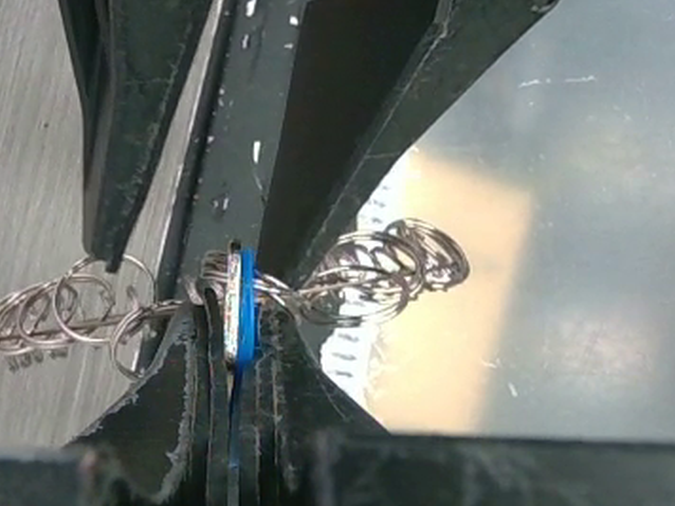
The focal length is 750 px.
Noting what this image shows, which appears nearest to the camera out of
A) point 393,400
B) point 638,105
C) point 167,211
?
point 167,211

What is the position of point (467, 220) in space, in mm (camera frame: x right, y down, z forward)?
(84, -21, 500)

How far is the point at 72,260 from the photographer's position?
42.3cm

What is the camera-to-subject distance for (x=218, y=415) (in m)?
0.095

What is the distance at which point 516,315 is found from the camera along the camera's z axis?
1.666 ft

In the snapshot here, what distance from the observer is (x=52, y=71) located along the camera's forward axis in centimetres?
42.4

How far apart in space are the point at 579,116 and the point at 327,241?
42.9 cm

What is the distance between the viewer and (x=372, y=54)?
130 millimetres

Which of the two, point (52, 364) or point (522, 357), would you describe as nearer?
point (52, 364)

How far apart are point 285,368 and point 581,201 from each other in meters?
0.458

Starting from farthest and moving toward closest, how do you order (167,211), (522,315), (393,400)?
(522,315) > (393,400) > (167,211)

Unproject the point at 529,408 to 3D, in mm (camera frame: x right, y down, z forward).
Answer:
(125, 102, 508)

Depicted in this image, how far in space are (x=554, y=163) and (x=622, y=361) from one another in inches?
5.60

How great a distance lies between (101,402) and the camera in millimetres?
425

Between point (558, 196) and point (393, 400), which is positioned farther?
point (558, 196)

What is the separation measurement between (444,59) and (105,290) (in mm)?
340

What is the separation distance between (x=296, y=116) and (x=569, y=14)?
0.435 metres

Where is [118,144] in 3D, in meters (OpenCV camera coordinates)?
(-0.036, -0.018, 0.119)

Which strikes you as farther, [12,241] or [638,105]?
[638,105]

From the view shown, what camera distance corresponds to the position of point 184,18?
0.342 ft

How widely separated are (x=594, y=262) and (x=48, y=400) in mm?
367

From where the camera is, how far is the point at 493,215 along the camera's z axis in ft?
1.660

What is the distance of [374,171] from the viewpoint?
0.444 ft
